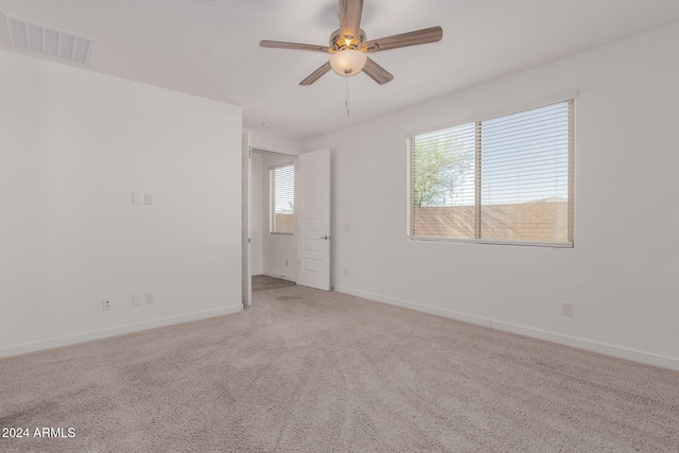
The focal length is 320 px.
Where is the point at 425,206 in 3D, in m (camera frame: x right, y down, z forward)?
(1.11, -0.26, 4.12)

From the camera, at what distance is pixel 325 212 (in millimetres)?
5254

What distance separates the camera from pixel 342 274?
5.20 metres

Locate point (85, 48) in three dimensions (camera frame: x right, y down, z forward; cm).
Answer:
(-212, -148, 268)

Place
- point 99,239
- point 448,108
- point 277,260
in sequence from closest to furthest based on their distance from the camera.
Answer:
point 99,239
point 448,108
point 277,260

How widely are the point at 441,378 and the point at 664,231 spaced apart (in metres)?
2.06

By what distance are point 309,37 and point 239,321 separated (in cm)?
295

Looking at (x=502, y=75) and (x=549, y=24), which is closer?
(x=549, y=24)

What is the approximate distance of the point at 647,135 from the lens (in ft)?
8.35

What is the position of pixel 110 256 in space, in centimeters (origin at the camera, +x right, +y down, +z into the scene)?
(-226, 29, 318)

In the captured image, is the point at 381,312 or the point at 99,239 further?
the point at 381,312

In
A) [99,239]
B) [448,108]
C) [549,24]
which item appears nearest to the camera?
[549,24]

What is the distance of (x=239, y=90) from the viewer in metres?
3.57

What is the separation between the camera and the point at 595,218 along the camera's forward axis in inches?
109

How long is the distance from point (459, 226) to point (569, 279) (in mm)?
1189

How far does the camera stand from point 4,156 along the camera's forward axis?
268 centimetres

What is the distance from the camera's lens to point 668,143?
8.05ft

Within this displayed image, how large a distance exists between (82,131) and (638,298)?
5.06m

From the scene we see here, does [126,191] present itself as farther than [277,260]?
No

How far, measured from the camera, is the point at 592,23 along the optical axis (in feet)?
7.89

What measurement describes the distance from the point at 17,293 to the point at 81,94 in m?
1.85

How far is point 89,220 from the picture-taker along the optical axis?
3068mm

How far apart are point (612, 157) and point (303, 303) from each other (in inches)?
145
